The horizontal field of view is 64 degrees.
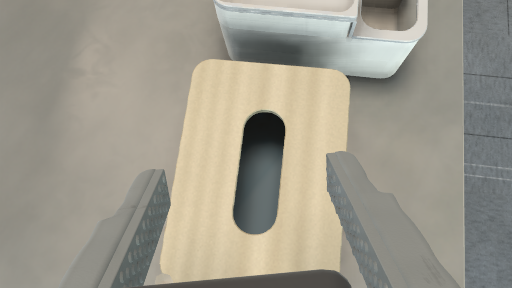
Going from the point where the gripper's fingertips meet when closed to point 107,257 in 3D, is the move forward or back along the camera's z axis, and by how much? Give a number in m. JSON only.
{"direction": "back", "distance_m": 0.059}

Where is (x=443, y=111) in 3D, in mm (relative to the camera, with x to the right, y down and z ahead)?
(191, -33, 416)

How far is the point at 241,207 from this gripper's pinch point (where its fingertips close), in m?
0.231

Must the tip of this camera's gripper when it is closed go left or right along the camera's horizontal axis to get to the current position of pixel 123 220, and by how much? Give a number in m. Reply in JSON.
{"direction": "left", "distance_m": 0.037}

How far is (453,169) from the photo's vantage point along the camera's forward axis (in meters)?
0.399

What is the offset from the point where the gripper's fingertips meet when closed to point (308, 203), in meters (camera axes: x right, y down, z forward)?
(0.043, 0.030, 0.136)

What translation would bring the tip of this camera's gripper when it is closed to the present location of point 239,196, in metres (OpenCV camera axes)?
(-0.012, 0.037, 0.229)

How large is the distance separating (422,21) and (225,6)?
16.9 centimetres

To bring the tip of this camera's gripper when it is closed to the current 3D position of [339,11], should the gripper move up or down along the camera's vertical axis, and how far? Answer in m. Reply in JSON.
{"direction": "up", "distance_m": 0.121}

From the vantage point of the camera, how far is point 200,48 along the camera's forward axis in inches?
17.68

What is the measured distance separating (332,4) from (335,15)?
13mm

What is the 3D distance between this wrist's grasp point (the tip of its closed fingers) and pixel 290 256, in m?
0.145

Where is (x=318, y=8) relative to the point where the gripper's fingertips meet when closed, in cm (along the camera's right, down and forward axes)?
(5.4, -12.4, 16.4)

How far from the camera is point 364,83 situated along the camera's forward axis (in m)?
0.429

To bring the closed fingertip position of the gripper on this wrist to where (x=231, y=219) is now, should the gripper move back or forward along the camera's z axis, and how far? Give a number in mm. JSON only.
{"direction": "forward", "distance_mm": 135}

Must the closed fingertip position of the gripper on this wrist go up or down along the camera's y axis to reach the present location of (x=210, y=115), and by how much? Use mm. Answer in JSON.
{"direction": "up", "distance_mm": 37}

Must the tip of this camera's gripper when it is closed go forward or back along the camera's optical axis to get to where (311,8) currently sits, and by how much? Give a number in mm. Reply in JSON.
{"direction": "forward", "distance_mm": 165}

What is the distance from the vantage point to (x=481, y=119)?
118.8cm

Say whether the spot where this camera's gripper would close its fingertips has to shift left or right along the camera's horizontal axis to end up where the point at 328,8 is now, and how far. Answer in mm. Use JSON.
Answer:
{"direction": "right", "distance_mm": 62}
